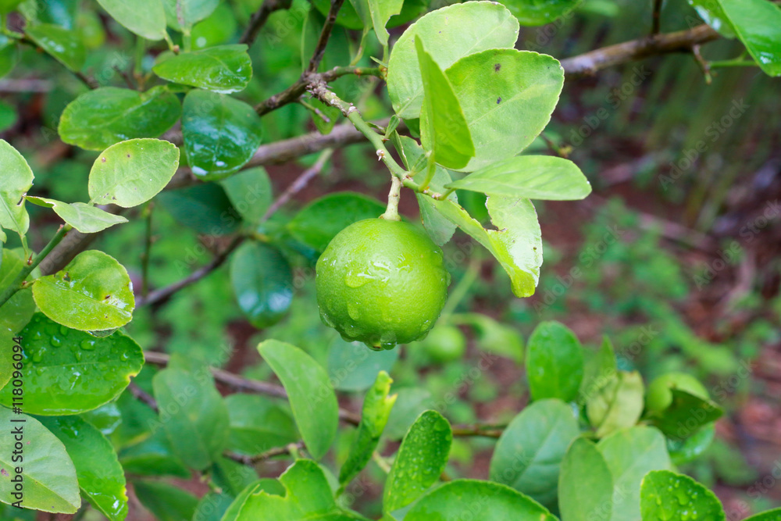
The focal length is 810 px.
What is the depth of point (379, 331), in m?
0.276
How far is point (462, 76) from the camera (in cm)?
26.6
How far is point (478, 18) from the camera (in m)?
0.282
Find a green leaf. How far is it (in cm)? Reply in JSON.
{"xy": [529, 179], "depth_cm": 24.7}
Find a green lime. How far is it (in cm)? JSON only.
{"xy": [381, 283], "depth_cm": 27.0}
